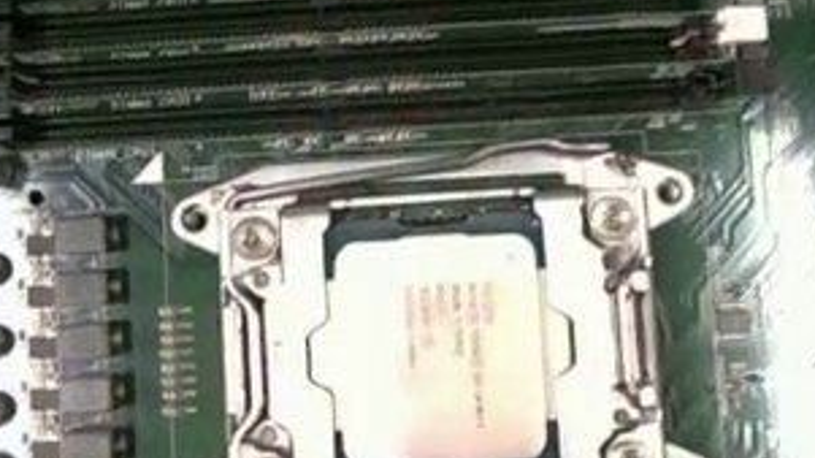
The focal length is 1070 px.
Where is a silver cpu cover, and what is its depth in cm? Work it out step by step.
Position in the image: (439, 342)
Edges: (225, 365), (655, 333)
Size in the image = √((655 − 225)² + (365 − 333)²) = 431 px
True size ≈ 8.3 cm
Depth = focal length × true size / size in the image = 1070 × 8.3 / 431 = 20.6 cm
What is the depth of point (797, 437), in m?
0.208
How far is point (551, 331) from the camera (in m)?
0.204
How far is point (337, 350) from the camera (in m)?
0.205
